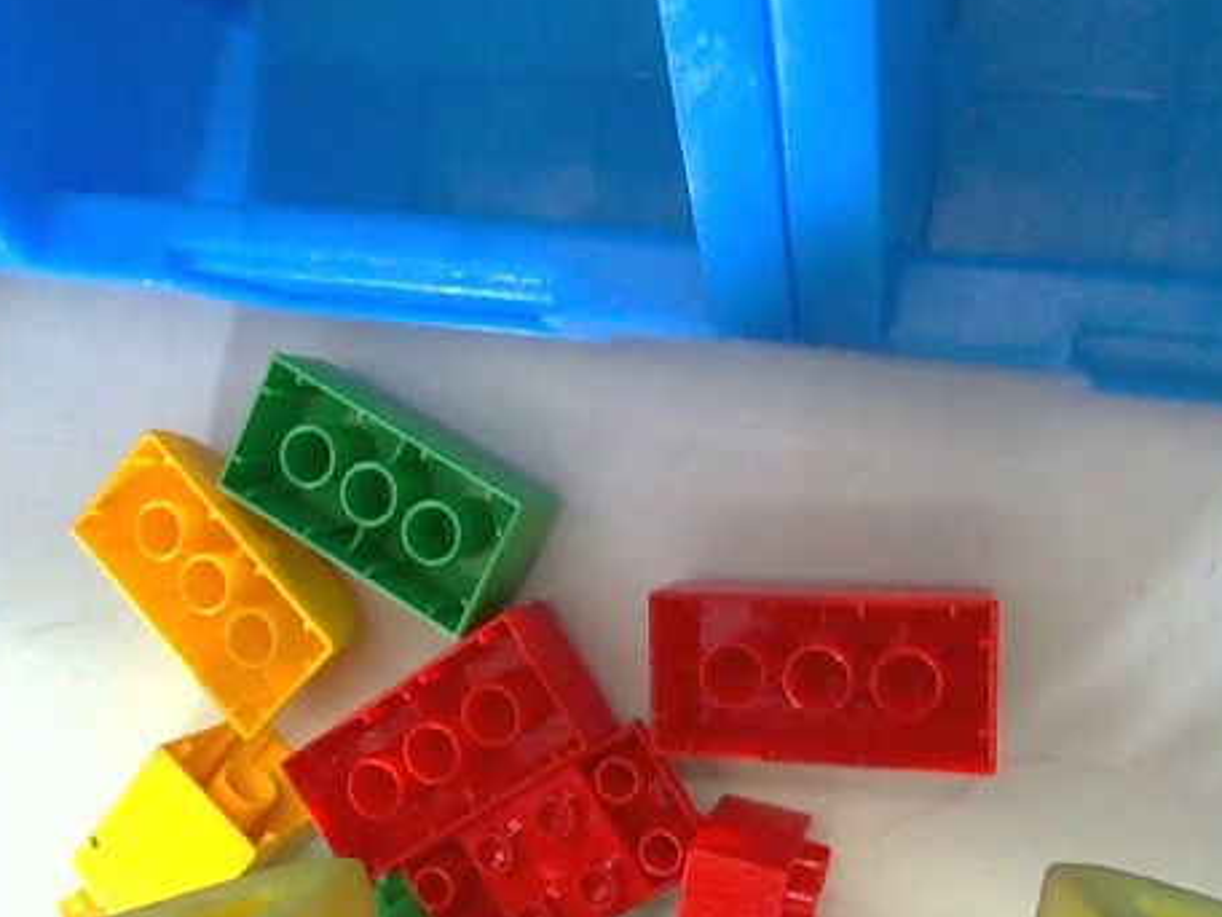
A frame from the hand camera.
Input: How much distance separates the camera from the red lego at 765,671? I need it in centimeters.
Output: The red lego at 765,671 sits about 19.6 cm away.
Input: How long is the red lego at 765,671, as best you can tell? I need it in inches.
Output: It's 2.5 in long.
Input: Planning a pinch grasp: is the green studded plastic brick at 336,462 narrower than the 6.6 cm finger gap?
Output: Yes.
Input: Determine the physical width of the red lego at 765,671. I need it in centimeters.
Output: Around 3.2 cm, I'd say.
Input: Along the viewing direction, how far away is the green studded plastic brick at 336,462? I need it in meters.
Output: Roughly 0.215 m from the viewpoint.
